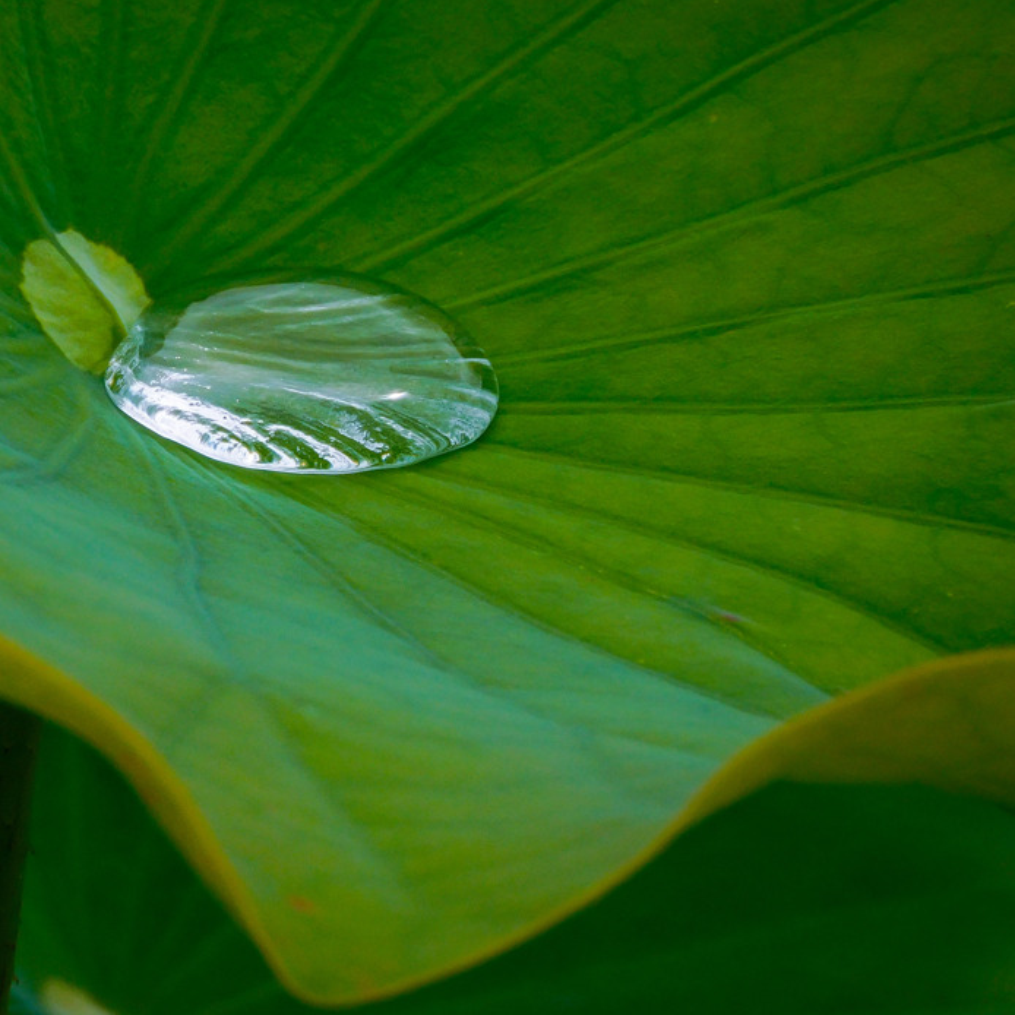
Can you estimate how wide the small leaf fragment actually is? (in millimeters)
About 15 mm, judging by the image.
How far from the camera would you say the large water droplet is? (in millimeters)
286 mm.
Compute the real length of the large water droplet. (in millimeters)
53 mm or so.
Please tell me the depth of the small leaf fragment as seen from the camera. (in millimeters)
285 mm from the camera.
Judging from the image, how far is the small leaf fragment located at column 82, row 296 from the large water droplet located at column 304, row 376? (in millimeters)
Just about 33 mm.
